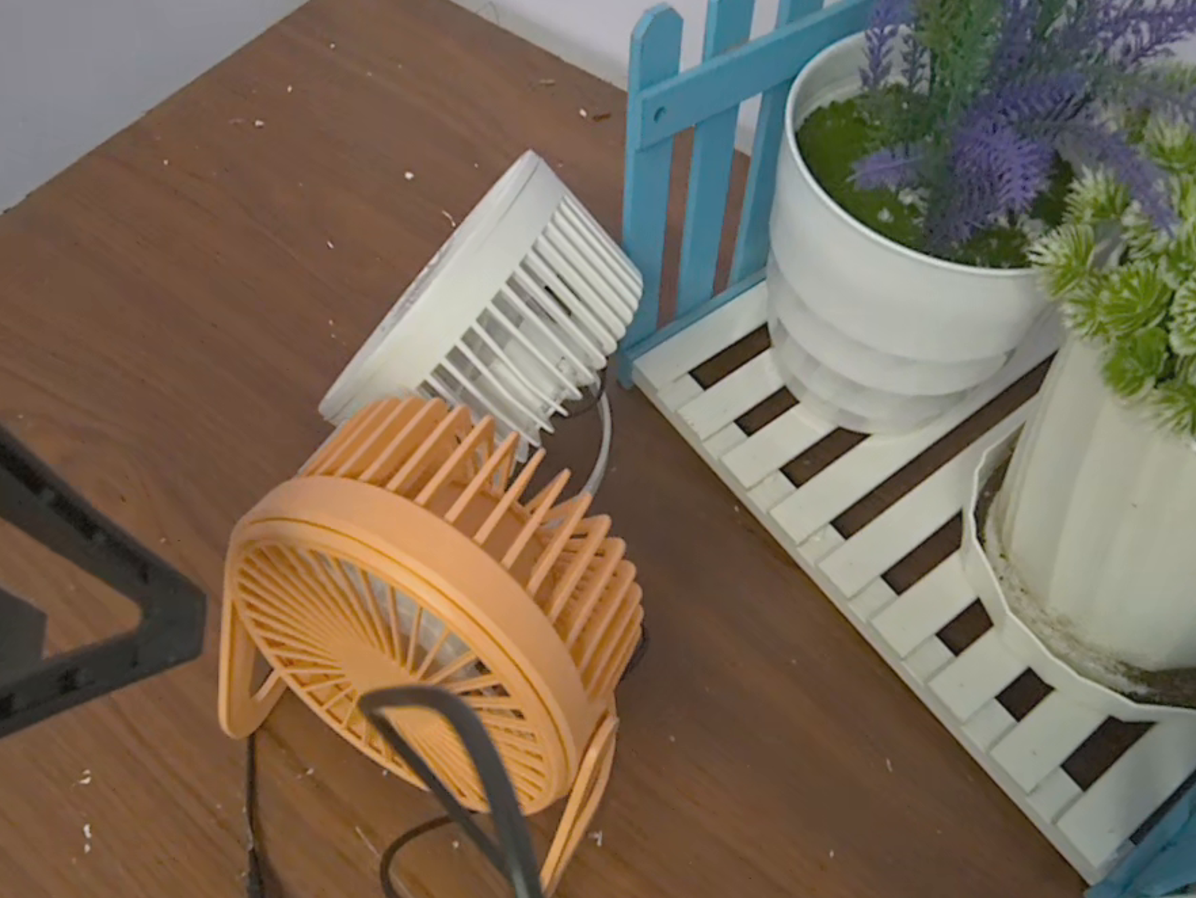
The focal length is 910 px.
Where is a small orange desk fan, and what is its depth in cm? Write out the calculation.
Location: (415, 560)
Opposite edges: (243, 519), (613, 699)
Span in the image = √((613 − 243)² + (699 − 519)²) = 411 px
True span ≈ 11.8 cm
Distance = focal length × true span / span in the image = 910 × 11.8 / 411 = 26.1 cm
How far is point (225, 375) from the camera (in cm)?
46.0
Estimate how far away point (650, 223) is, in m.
0.379
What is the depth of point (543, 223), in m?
0.315
